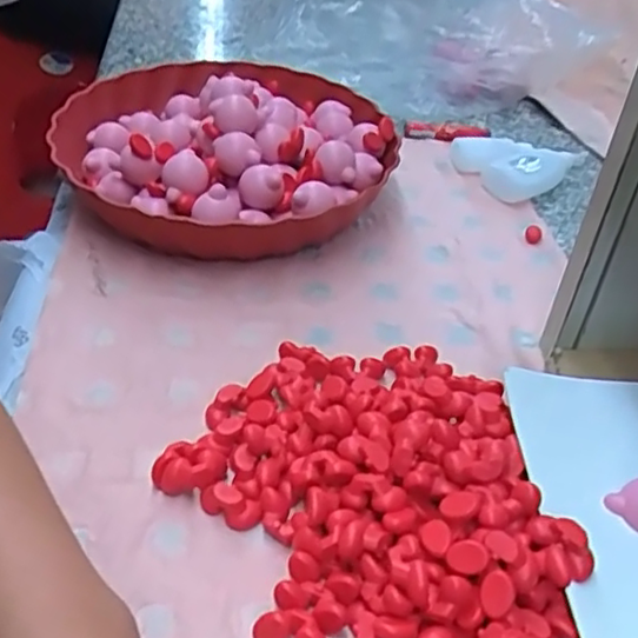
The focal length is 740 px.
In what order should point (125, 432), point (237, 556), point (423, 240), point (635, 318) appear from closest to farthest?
point (237, 556) → point (125, 432) → point (635, 318) → point (423, 240)

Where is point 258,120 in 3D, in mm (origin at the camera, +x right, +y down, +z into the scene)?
(-42, -137, 511)

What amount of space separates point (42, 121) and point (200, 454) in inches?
54.11

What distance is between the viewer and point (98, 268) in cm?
48.0

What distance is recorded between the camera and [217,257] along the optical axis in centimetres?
48.8

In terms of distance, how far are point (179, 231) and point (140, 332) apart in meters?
0.067

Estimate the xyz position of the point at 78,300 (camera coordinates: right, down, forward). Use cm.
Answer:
(-14.7, -1.1, 45.3)

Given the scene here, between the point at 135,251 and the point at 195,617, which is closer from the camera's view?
the point at 195,617

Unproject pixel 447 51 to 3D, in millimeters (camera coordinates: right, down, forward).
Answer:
(126, -263, 726)

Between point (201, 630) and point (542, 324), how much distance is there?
26.6cm

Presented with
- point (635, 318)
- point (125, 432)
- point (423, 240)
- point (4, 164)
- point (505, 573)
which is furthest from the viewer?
point (4, 164)

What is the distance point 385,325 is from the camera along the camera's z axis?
463 millimetres

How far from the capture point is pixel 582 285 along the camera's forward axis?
407 millimetres

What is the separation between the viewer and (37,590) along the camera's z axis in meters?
0.250

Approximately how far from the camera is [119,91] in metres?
0.606

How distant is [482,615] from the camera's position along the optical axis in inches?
11.72

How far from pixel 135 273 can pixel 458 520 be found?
10.52 inches

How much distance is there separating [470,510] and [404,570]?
0.133 feet

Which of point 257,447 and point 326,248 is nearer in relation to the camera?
point 257,447

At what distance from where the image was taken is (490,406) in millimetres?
385

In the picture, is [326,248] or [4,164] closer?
[326,248]

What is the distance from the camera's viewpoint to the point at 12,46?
1.478 meters

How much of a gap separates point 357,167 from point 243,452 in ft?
0.831
